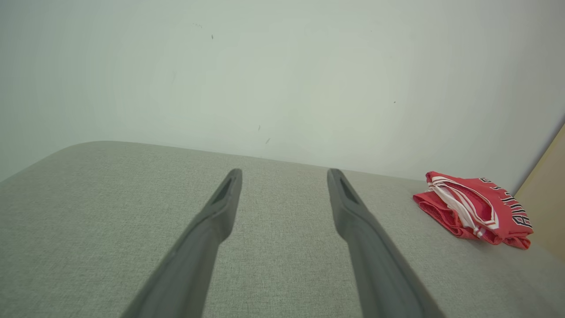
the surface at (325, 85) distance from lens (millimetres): 593
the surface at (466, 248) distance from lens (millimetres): 361
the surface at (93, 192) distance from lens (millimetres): 290
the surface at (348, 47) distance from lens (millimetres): 561
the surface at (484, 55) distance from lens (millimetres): 630
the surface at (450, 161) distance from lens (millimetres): 775
